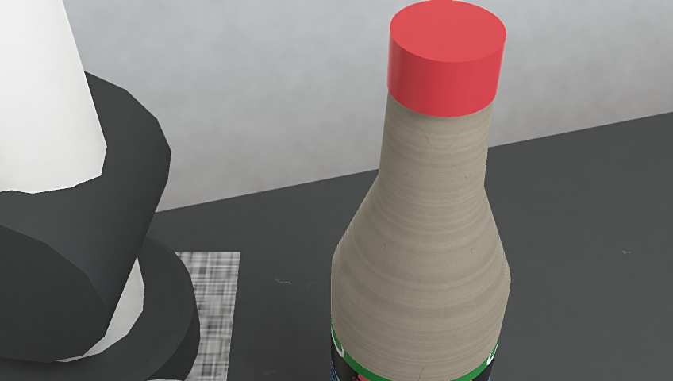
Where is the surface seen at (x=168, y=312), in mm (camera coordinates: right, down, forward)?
(-80, 58, 389)

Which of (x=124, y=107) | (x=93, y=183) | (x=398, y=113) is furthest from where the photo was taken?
(x=124, y=107)

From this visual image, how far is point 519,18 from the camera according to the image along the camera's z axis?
88.2cm

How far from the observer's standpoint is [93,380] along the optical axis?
360 millimetres

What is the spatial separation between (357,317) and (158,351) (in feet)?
0.486

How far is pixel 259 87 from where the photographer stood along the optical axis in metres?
0.844

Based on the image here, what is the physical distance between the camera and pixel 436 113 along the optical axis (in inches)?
8.27

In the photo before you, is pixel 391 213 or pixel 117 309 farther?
pixel 117 309

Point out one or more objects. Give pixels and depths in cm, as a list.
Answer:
- bottle [427, 212]: 23.3 cm

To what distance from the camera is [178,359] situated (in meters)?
0.384

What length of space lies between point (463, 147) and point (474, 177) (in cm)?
1.4

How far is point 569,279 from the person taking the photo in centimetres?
45.2

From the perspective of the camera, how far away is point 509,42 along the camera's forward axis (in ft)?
2.954

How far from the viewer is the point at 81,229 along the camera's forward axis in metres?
0.306

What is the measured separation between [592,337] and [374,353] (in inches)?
7.94

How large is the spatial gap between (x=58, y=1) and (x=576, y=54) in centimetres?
76.1

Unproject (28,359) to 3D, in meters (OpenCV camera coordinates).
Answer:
(-0.130, 0.071, 0.343)

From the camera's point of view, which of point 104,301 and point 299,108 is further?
point 299,108
